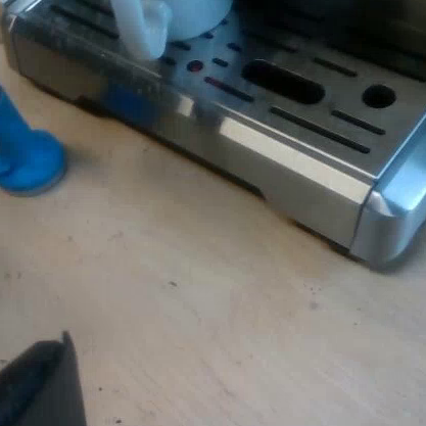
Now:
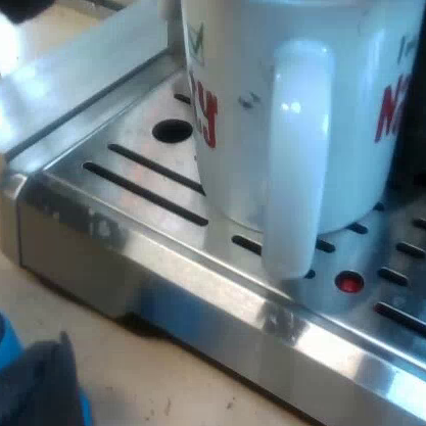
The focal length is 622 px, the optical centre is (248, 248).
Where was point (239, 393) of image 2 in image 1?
[151, 144]
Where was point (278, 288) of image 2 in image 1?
[153, 71]
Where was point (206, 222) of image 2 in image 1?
[118, 36]
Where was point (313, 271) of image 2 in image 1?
[171, 59]
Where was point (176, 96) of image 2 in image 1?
out of view
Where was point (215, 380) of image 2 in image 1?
[137, 138]
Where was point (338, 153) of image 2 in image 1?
out of view
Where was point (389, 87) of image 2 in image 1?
out of view
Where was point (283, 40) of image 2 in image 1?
out of view
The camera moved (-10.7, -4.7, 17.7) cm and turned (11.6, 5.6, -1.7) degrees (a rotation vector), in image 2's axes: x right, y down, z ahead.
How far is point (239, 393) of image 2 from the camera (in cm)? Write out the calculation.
Match in image 1: (151, 144)
Lens distortion: small
Without the rotation = (151, 144) rotated by (-11.6, -5.6, 1.7) degrees = (90, 266)
Disparity in x = 90 - 239 = -149 px
Pixels from centre = 90 - 248 = -158 px
Depth = (focal length * move right - pixels from centre * move ahead) / disparity = (622 * (-10.7) - (-158) * 17.7) / (-149) = (-6655.4 - (-2796.6)) / (-149) = -3858.8 / (-149) = 25.9 cm
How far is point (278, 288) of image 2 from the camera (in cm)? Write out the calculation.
Match in image 1: (153, 71)
Lens distortion: small
Without the rotation = (153, 71) rotated by (-11.6, -5.6, 1.7) degrees = (98, 196)
Disparity in x = 98 - 278 = -180 px
Pixels from centre = 98 - 248 = -150 px
Depth = (focal length * move right - pixels from centre * move ahead) / disparity = (622 * (-10.7) - (-150) * 17.7) / (-180) = (-6655.4 - (-2655)) / (-180) = -4000.4 / (-180) = 22.2 cm
